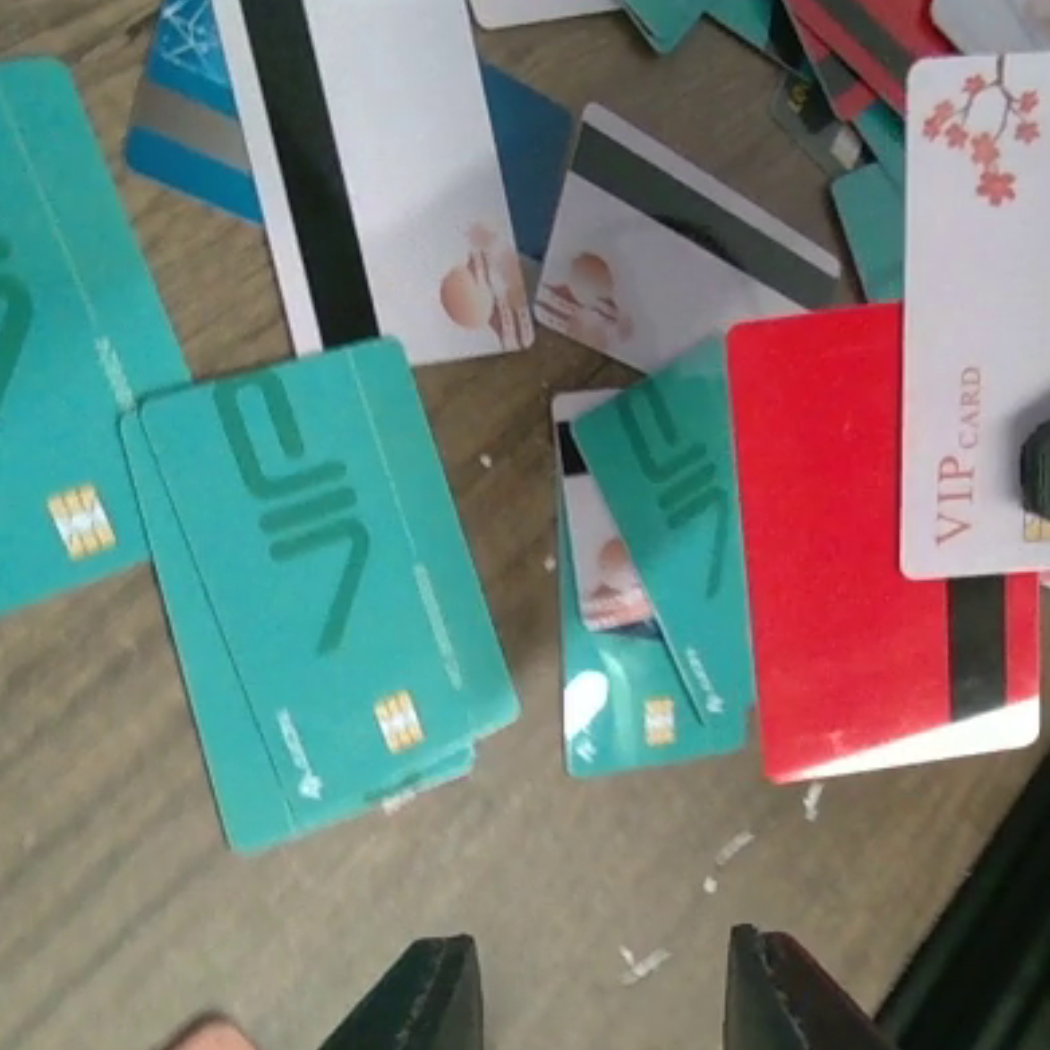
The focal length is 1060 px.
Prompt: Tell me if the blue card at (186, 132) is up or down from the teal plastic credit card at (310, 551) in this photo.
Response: up

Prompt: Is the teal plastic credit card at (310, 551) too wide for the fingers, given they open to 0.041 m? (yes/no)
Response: yes

